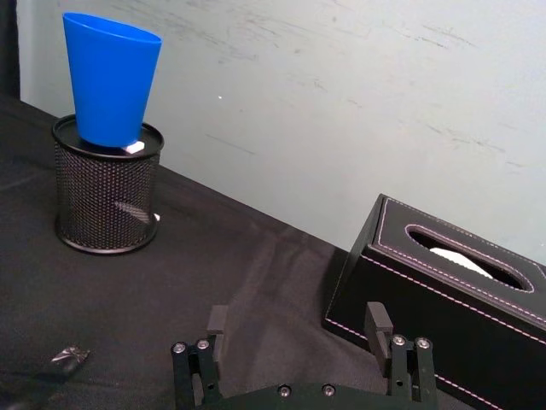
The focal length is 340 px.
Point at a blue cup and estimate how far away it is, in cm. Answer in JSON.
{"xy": [113, 77], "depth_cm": 22.1}
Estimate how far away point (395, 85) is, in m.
0.606
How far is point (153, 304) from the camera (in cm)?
26.5
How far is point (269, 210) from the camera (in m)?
0.788
